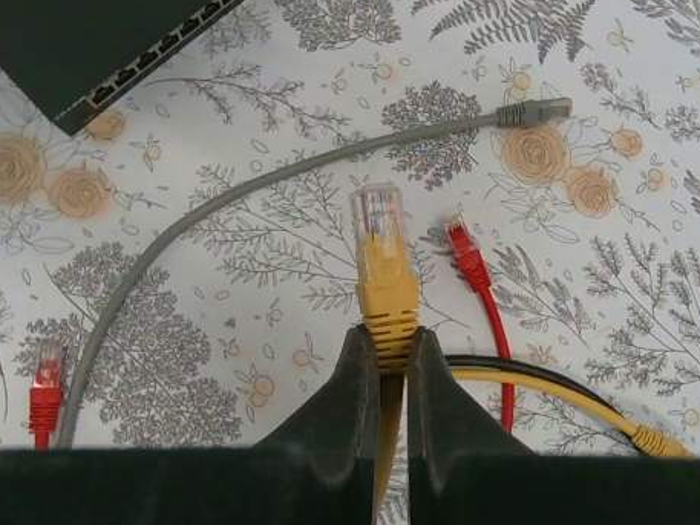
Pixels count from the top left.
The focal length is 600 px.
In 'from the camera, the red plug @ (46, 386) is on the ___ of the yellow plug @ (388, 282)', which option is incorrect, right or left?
right
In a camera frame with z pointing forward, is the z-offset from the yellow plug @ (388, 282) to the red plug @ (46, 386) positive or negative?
positive
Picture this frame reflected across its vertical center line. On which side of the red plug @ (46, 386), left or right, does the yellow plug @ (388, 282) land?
left
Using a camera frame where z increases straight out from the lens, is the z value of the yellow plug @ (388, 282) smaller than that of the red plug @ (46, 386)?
yes
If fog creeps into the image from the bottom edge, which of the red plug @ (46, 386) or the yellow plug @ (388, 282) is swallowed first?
the red plug
